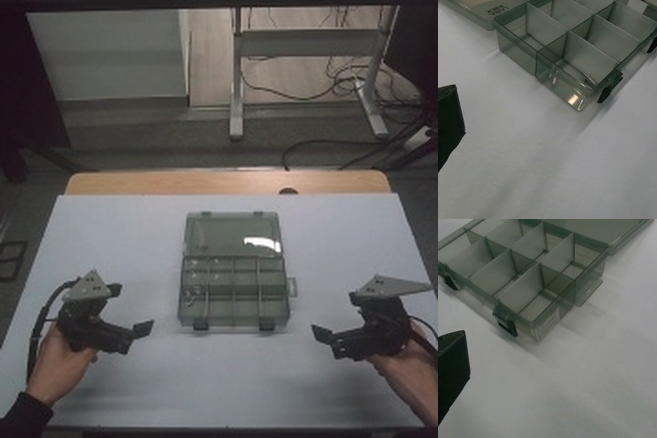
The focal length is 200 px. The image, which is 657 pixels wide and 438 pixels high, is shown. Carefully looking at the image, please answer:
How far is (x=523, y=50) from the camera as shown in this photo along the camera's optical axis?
0.648 ft

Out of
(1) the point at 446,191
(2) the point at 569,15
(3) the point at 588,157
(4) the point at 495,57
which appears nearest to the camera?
(1) the point at 446,191

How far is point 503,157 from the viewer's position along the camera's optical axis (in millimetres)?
172

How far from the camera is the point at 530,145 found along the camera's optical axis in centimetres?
18.0

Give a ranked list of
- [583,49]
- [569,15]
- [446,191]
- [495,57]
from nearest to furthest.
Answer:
[446,191], [583,49], [495,57], [569,15]

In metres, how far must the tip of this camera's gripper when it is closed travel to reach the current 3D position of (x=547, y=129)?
0.09

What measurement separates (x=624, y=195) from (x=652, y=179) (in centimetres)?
3.3

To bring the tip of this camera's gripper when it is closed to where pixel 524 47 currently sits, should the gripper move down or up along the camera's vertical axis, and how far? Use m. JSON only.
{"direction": "up", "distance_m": 0.056}

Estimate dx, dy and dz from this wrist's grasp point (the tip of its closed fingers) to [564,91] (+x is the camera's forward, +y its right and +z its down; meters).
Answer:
(0.090, 0.011, -0.013)

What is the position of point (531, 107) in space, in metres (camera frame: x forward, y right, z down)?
(0.202, -0.016, -0.002)

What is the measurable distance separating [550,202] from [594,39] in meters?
0.20

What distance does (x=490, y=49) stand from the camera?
0.24m

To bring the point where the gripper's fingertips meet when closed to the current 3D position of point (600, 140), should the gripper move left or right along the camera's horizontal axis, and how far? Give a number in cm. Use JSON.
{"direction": "right", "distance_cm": 4.6}

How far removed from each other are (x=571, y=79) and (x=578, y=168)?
0.08 meters

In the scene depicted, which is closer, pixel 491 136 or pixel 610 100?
pixel 491 136

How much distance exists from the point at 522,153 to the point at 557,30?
0.14 m

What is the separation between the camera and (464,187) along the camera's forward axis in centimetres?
15.6

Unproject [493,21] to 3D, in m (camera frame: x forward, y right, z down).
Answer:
(0.205, -0.056, -0.091)

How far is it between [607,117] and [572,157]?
5.9cm

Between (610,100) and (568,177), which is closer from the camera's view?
(568,177)

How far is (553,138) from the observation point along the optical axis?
0.19m

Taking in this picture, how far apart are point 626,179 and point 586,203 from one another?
0.04 metres

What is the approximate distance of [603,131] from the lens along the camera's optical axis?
0.20 m

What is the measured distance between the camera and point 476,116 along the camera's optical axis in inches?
7.48

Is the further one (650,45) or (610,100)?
(650,45)

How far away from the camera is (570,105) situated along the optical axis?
20.4 centimetres

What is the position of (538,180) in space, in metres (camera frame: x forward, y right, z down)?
(0.165, -0.007, 0.059)
